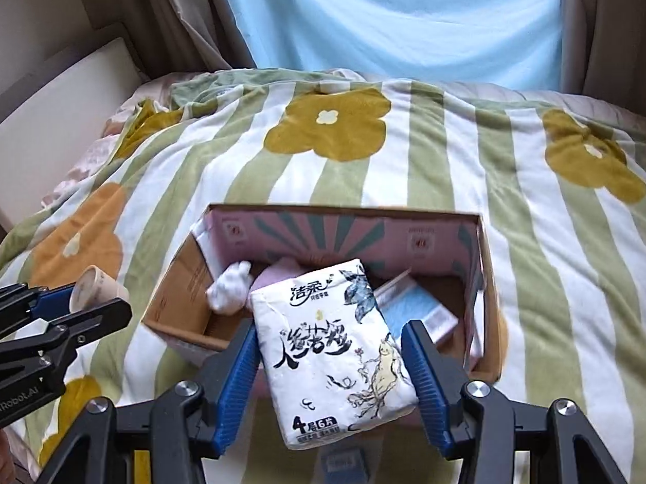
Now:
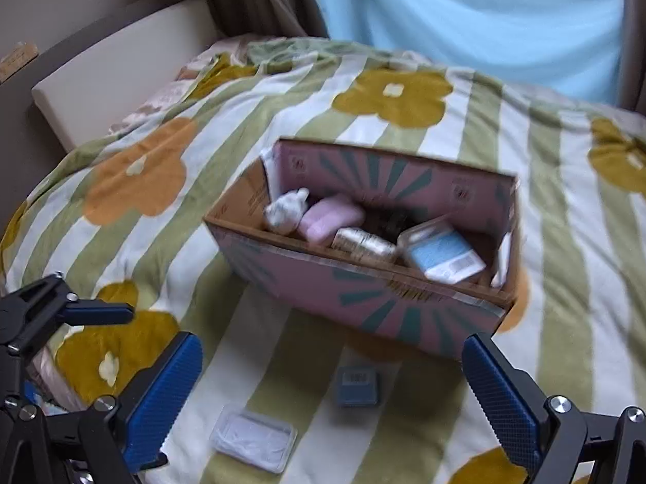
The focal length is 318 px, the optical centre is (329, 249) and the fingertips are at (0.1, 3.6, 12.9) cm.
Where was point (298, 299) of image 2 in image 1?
[261, 388]
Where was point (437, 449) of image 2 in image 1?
out of view
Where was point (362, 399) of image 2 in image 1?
[351, 483]
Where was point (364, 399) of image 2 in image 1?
[354, 482]
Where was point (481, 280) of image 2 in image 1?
[456, 338]
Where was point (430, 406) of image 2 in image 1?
[422, 473]
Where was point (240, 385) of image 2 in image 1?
[225, 479]
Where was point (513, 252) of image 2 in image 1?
[488, 307]
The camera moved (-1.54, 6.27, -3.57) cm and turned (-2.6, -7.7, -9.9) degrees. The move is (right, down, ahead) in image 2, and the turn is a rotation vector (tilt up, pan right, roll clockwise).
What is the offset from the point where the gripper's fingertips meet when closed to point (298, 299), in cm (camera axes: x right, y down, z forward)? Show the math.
Same point in image 1: (261, 388)
Lens distortion: too large to triangulate
Depth by eye ≈ 34.6 cm
Right of the camera ≈ -3.4 cm
Down from the camera ≈ 5.6 cm
From the fingertips = (right, down, depth) - fingertips = (-3.4, 5.6, 34.6) - (0.1, 3.6, 12.9) = (-3.5, 2.0, 21.7) cm
Between the fingers? no
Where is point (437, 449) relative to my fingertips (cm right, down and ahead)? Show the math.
Same point in image 1: out of view, so can't triangulate
Depth by eye ≈ 23.9 cm
Right of the camera ≈ 10.1 cm
Down from the camera ≈ 18.6 cm
From the fingertips = (right, down, depth) - fingertips = (10.1, 18.6, 23.9) - (0.1, 3.6, 12.9) = (10.0, 15.0, 11.0) cm
Between the fingers? no
